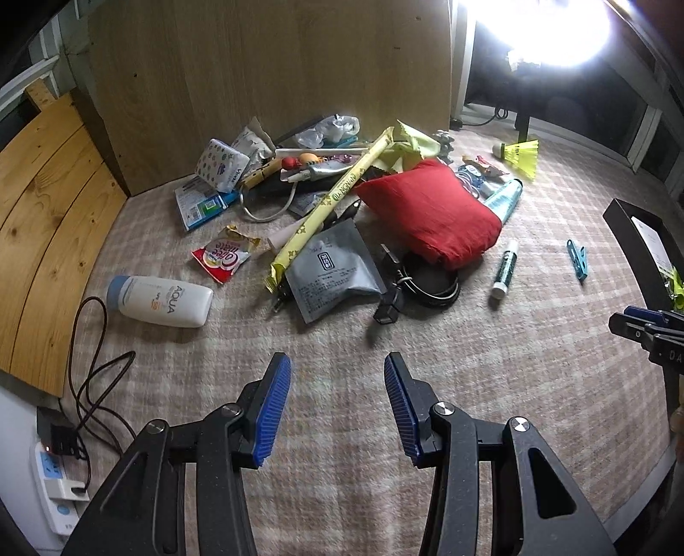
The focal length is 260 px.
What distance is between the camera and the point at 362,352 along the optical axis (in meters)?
0.196

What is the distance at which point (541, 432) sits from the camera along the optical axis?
14.6 cm

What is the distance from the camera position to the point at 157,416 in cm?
17.1

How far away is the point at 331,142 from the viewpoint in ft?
1.017

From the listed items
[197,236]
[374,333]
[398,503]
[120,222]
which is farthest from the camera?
[120,222]

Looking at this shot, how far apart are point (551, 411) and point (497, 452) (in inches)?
6.48

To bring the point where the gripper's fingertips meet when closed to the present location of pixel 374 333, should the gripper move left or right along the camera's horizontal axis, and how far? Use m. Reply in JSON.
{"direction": "right", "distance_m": 0.028}

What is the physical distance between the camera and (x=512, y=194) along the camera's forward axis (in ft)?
0.856

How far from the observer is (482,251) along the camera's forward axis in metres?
0.208

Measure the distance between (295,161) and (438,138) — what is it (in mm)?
182

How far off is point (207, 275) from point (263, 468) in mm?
183

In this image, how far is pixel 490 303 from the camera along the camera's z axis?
209mm

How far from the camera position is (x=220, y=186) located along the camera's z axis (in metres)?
0.280

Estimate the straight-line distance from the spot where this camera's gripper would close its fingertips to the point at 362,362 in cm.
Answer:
6.6

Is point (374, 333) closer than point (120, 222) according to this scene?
Yes

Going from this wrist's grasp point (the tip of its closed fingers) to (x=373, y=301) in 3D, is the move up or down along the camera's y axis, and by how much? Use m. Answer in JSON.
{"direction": "up", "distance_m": 0.026}

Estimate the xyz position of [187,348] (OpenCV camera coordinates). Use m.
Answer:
(-0.134, 0.051, 0.202)

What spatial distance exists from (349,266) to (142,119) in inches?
15.16

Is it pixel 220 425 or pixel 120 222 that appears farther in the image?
pixel 120 222

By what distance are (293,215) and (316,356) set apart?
15.2 cm

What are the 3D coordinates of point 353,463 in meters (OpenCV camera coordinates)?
(0.010, 0.119, 0.154)

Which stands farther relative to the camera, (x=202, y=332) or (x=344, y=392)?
(x=202, y=332)

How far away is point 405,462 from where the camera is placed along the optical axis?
15.2cm

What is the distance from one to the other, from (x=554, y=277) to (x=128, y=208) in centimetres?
60.9

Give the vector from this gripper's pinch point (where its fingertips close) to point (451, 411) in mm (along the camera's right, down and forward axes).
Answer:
(38, 5, -55)

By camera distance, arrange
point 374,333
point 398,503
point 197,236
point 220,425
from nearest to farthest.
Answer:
point 220,425, point 398,503, point 374,333, point 197,236

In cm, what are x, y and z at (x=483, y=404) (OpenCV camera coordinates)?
(11.0, 8.7, 16.7)
